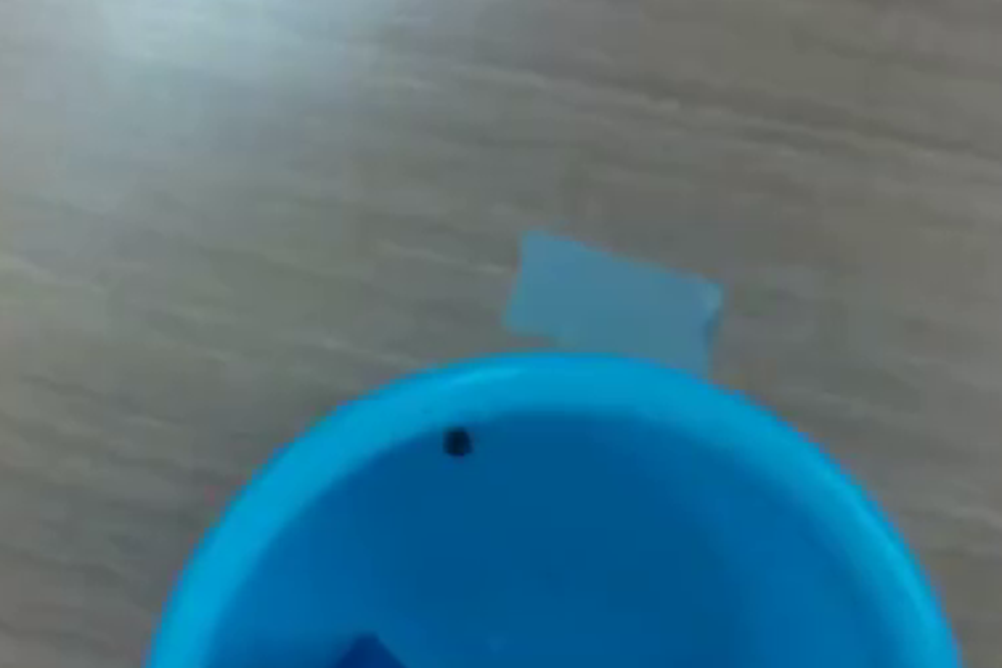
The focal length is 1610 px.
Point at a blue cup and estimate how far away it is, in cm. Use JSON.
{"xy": [512, 515], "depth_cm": 26.5}
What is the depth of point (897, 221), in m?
0.265
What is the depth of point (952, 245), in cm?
26.5
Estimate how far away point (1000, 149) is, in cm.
26.4
